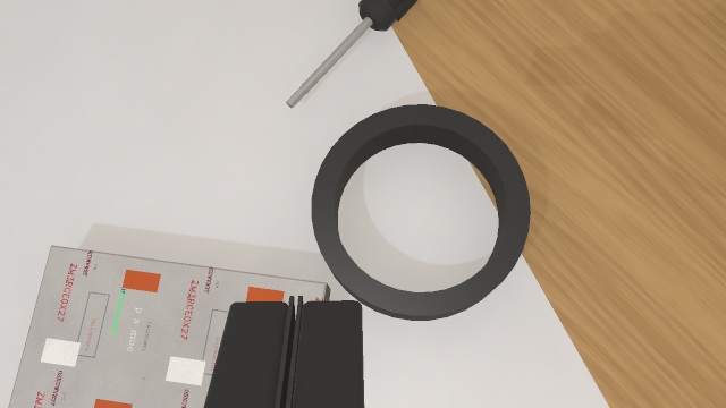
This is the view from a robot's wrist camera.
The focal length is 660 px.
The left/right gap between the gripper fingers and the roll of tape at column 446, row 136 measures 2.1 inches right.
The forward offset of the surface at column 639, row 223 from the gripper's fingertips along the approach axis is 6.9 inches.
I need to move sideways to line up with the screwdriver, and the move is 0.7 inches right.
